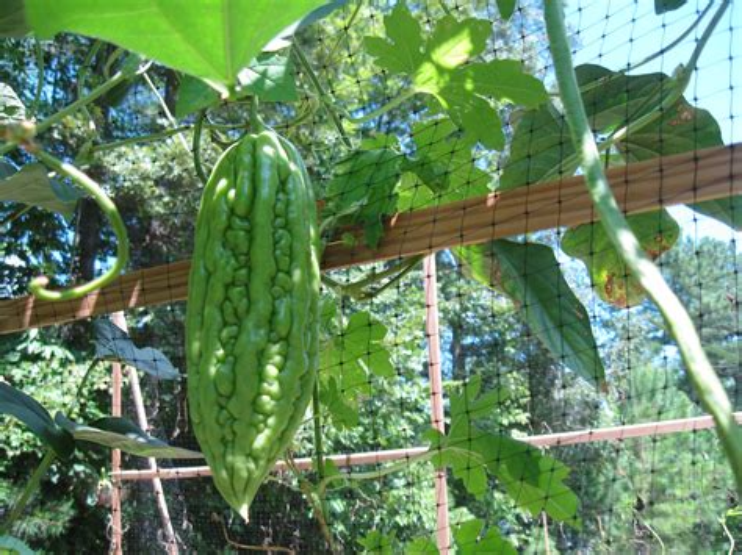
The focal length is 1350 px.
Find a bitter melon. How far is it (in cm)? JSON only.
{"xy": [252, 313], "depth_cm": 68.5}
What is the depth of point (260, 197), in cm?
70.6
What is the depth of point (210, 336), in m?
0.687
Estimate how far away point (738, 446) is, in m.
0.538
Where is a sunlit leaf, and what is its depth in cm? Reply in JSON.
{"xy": [122, 438], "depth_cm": 90.7}
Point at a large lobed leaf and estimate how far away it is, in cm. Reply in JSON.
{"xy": [501, 460], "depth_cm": 87.9}
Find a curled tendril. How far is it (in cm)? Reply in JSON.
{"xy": [115, 222], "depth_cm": 65.0}
